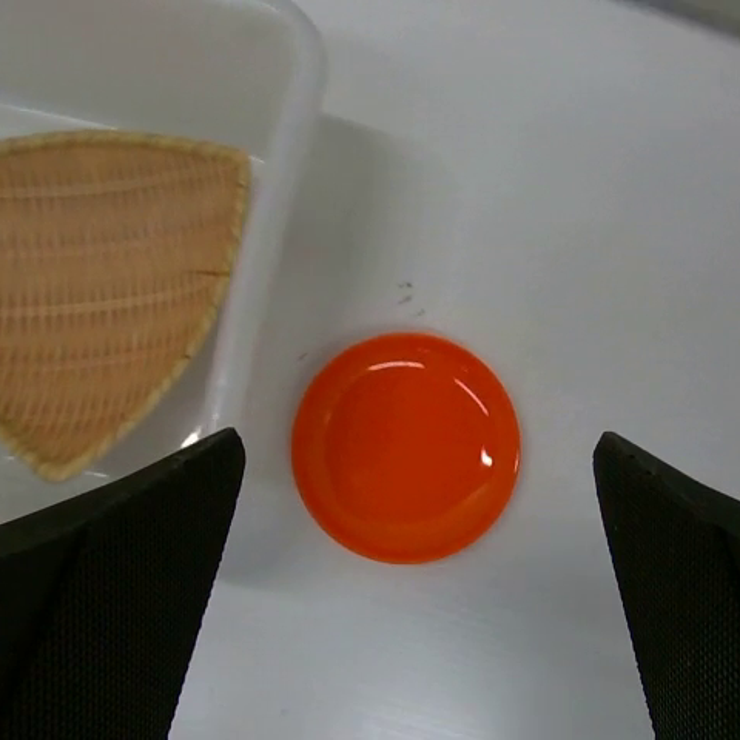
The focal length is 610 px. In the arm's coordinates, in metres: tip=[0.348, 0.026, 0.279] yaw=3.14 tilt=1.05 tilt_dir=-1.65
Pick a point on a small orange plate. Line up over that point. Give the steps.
Small orange plate: pixel (404, 450)
Going straight down, the gripper lands at: (384, 463)
Offset right in the image ≈ 0.014 m
Offset up in the image ≈ 0.009 m
Image right, in the arm's axes = (cos(yaw), sin(yaw)) = (cos(3.14), sin(3.14)) = (-1.000, 0.002)
Image up, in the arm's axes = (-sin(yaw), cos(yaw)) = (-0.002, -1.000)
Move = offset right · image right + offset up · image up = 0.014 · (-1.000, 0.002) + 0.009 · (-0.002, -1.000) = (-0.014, -0.009) m
New position = tip + move = (0.348, 0.026) + (-0.014, -0.009) = (0.334, 0.017) m
Distance to move = √((-0.014)² + (-0.009)²) = 0.017 m
Lined up before moving (within 0.02 m)? 0.017 < 0.02, so yes
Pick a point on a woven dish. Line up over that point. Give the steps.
Woven dish: pixel (85, 245)
Going straight down, the gripper lands at: (384, 463)
Offset right in the image ≈ -0.196 m
Offset up in the image ≈ 0.138 m
Image right, in the arm's axes = (cos(yaw), sin(yaw)) = (cos(3.14), sin(3.14)) = (-1.000, 0.002)
Image up, in the arm's axes = (-sin(yaw), cos(yaw)) = (-0.002, -1.000)
Move = offset right · image right + offset up · image up = -0.196 · (-1.000, 0.002) + 0.138 · (-0.002, -1.000) = (0.196, -0.138) m
New position = tip + move = (0.348, 0.026) + (0.196, -0.138) = (0.544, -0.112) m
Distance to move = √(0.196² + (-0.138)²) = 0.240 m
Lined up before moving (within 0.02 m)? 0.240 ≥ 0.02, so no
